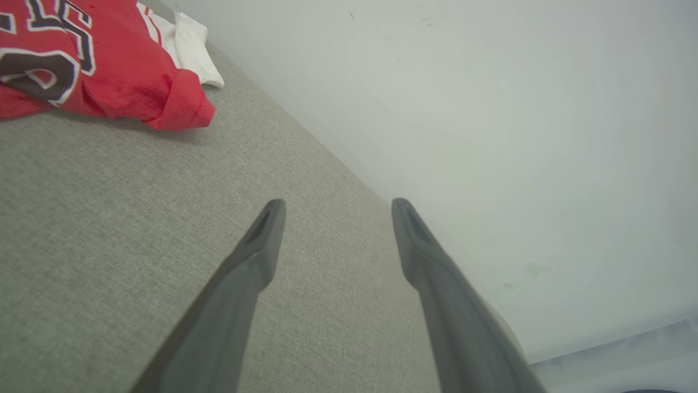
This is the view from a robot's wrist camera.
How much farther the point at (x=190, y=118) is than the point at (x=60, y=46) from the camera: 2.3 inches.
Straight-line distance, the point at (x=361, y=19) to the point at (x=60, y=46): 18.4 inches.
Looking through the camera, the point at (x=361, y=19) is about 19.8 inches away.
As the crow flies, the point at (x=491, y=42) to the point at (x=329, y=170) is 15.9 inches.
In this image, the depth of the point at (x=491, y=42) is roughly 19.6 inches.
